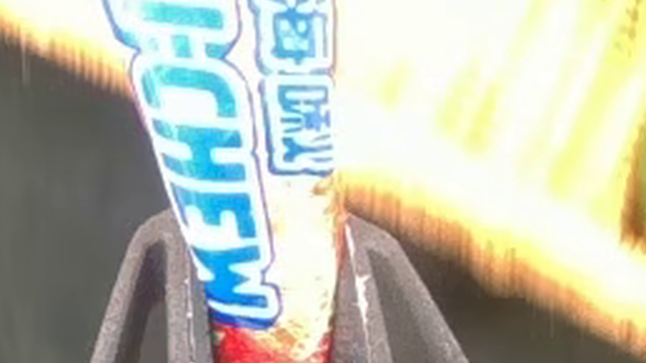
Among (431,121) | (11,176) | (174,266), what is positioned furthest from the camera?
(431,121)

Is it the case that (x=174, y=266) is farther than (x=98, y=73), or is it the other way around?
(x=98, y=73)

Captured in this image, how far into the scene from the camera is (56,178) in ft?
0.744

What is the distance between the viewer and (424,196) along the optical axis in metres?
0.184

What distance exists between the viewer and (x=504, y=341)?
24.8 cm

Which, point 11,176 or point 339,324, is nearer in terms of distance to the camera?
point 339,324

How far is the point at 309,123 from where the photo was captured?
98 mm

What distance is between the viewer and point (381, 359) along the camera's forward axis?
10.4 cm

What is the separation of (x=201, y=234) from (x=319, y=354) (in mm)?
27

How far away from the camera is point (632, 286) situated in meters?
0.192

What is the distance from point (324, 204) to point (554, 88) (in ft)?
0.540

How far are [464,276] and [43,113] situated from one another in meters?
0.131

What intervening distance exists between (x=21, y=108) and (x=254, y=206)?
149 mm

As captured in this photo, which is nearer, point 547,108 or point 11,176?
point 11,176

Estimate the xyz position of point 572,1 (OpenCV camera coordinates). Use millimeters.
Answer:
(70, -51, 255)

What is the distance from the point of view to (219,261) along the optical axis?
10.7 centimetres

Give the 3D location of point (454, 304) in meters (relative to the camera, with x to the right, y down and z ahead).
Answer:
(0.038, 0.036, 0.245)

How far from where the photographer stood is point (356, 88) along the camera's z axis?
0.242m

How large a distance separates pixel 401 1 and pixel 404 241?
0.226 ft

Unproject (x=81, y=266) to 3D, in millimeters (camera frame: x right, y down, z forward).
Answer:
(-69, 24, 227)

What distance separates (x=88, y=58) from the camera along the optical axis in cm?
23.1

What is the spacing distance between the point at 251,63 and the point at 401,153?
3.67 inches

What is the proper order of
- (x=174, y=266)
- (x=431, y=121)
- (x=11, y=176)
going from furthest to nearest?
(x=431, y=121) > (x=11, y=176) > (x=174, y=266)
